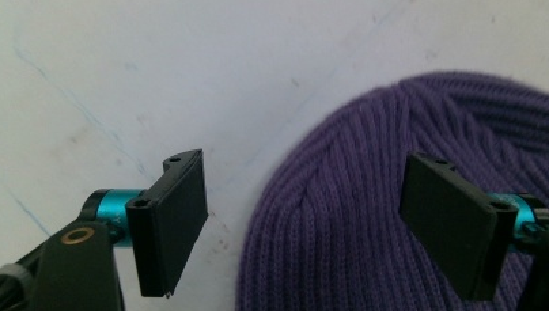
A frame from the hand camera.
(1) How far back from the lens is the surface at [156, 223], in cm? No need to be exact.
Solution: 7 centimetres.
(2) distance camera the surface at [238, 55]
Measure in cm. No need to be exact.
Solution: 17 centimetres.
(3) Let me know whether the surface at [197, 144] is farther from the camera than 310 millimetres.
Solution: No.
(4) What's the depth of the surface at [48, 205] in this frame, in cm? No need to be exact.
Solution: 15 centimetres.
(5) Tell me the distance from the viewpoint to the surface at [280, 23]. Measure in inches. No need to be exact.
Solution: 7 inches.
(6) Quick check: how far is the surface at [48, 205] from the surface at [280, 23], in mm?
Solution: 163 millimetres.
